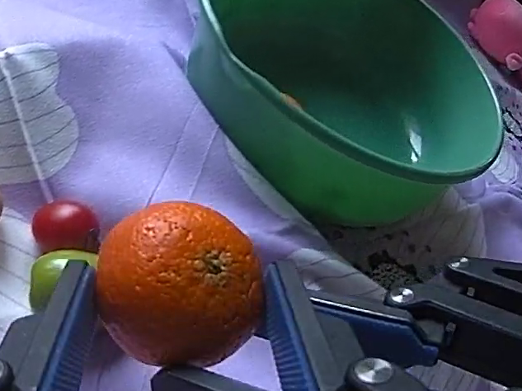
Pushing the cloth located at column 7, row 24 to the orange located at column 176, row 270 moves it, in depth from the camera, closer
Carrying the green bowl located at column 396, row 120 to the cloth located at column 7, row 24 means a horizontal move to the left in the frame.
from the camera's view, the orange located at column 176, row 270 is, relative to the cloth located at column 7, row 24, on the right.
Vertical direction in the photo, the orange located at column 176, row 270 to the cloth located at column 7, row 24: up.
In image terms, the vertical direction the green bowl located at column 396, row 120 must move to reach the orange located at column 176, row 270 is down.
